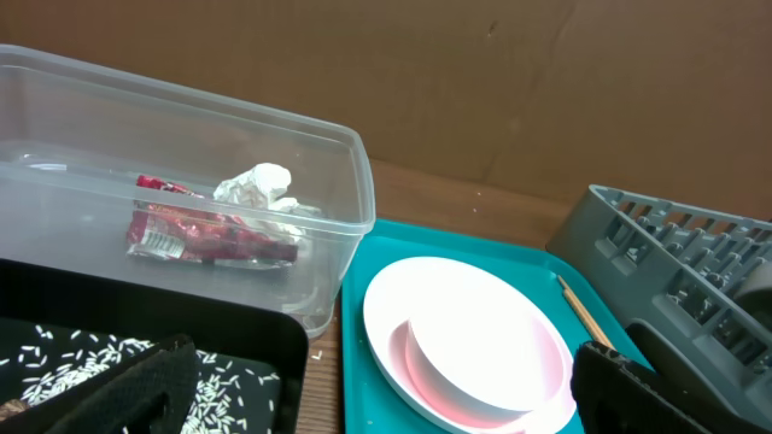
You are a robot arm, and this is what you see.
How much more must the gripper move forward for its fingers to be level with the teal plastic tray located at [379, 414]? 10.9 cm.
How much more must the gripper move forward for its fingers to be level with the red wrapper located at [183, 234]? 13.6 cm.
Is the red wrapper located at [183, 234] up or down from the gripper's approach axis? Down.
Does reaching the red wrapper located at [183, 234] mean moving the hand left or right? Left.
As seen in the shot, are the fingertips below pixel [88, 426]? No.
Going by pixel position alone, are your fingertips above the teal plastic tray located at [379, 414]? Yes.
